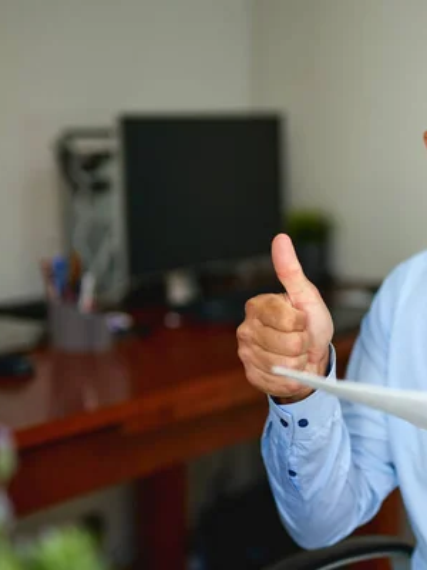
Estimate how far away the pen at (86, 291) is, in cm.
199.9
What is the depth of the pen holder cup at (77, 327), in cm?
194.3
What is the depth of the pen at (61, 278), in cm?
201.6
